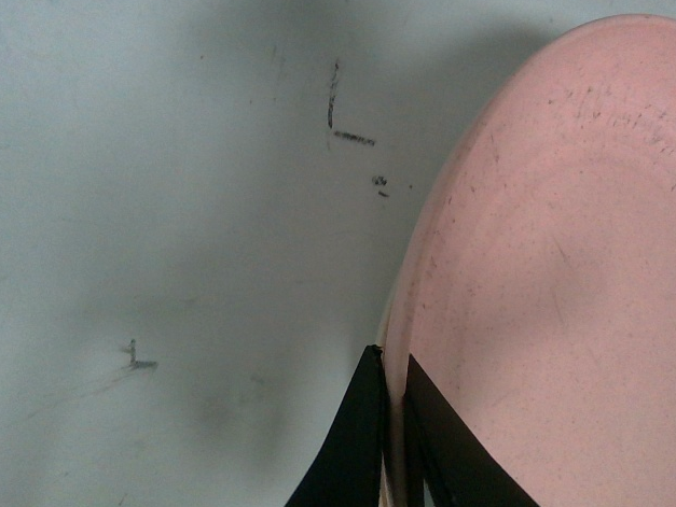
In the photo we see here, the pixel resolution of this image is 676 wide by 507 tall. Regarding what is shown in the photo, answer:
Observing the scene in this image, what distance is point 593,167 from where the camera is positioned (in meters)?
0.156

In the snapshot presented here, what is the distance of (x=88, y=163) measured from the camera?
5.40 inches

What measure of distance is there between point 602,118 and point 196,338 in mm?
161

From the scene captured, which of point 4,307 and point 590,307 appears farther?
point 590,307

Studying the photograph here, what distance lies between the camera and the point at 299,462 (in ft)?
0.479

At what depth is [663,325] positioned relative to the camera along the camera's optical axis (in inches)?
6.46

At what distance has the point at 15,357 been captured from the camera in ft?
0.416

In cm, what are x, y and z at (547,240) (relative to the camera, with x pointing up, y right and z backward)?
(0.4, 7.0, -14.3)

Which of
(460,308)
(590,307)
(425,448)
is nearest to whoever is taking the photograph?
(425,448)

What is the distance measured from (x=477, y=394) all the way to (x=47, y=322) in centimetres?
13.2

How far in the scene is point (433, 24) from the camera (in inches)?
7.01

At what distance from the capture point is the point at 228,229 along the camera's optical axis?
5.79 inches

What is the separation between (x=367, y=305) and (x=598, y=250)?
8.5 cm

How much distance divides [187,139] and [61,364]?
0.082m

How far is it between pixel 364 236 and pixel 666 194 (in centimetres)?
12.5

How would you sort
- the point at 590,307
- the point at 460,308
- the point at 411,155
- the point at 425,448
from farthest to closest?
the point at 411,155 → the point at 590,307 → the point at 460,308 → the point at 425,448

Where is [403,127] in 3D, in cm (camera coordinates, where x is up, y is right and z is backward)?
(4.9, 2.6, -16.9)

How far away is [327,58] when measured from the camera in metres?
0.164

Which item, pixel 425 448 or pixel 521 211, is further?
pixel 521 211

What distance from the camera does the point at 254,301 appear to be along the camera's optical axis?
0.147m

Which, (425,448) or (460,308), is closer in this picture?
(425,448)

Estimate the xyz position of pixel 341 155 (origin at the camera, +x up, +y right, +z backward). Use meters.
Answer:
(0.037, 0.001, -0.161)

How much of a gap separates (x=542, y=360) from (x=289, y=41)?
0.143 metres
